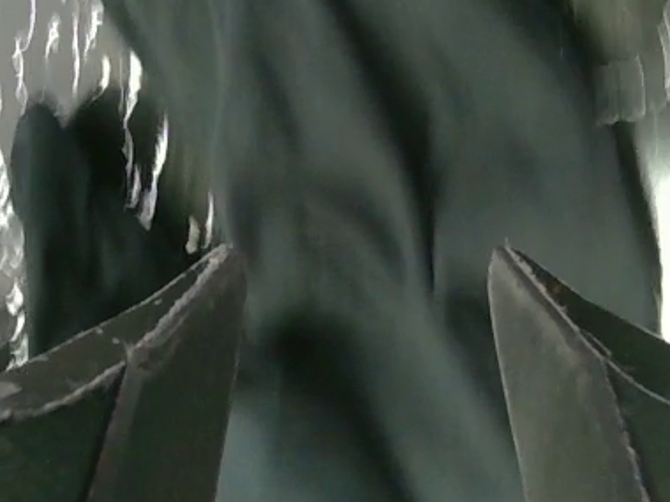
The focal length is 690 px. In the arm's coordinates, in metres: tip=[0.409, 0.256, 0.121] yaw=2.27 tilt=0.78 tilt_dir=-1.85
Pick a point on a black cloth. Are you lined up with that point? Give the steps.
Black cloth: at (357, 44)
Where the gripper would land if it went straight down: (518, 158)
Error right in the image ≈ -0.062 m
Error up in the image ≈ 0.038 m
Image right, in the arm's axes = (cos(yaw), sin(yaw)) = (cos(2.27), sin(2.27)) = (-0.644, 0.765)
Image up, in the arm's axes = (-sin(yaw), cos(yaw)) = (-0.765, -0.644)
Move = error right × image right + error up × image up = -0.062 × (-0.644, 0.765) + 0.038 × (-0.765, -0.644) = (0.011, -0.072) m
New position = tip + move = (0.409, 0.256) + (0.011, -0.072) = (0.420, 0.184) m
Distance to move = √(0.011² + (-0.072)²) = 0.073 m
Lined up (within 0.02 m)? 0.073 ≥ 0.02, so no
